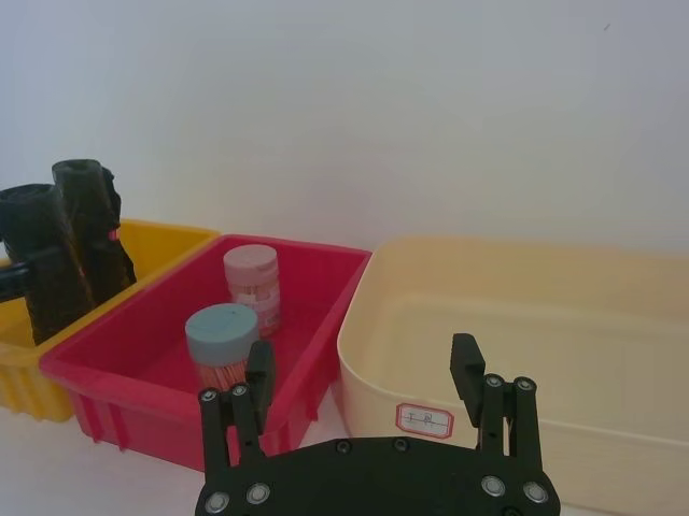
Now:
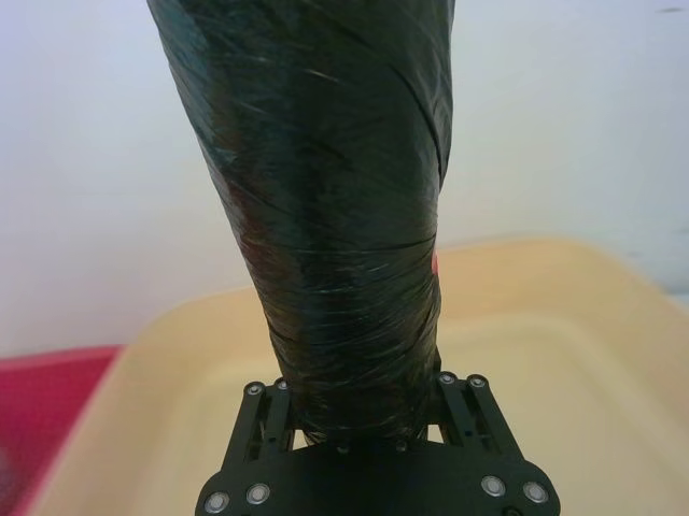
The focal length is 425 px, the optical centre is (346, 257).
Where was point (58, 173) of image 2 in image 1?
[359, 124]
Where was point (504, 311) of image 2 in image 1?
[671, 317]
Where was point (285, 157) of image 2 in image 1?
moved
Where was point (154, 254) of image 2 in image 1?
[397, 198]
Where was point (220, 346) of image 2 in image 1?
[425, 279]
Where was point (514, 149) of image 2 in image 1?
out of view
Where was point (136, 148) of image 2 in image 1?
[424, 118]
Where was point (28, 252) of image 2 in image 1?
[309, 175]
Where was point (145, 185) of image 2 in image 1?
[417, 146]
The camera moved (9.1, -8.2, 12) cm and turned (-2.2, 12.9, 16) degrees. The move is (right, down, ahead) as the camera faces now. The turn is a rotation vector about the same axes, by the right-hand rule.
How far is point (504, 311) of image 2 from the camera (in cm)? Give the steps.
In image 1: (671, 317)
Lens distortion: small
Without the rotation = (671, 317) rotated by (2.2, -12.9, -16) degrees = (542, 226)
Shift in y = 226 - 311 = -85 px
Pixels from centre = 226 - 257 = -31 px
Depth = (focal length · move down - pixels from centre · move ahead) / shift = (425 · (-8.2) - (-31) · 12) / (-85) = (-3485 - (-372)) / (-85) = -3113 / (-85) = 36.6 cm
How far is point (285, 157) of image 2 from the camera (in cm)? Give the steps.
In image 1: it moved, so can't triangulate
Depth by eye ≈ 7.3 cm
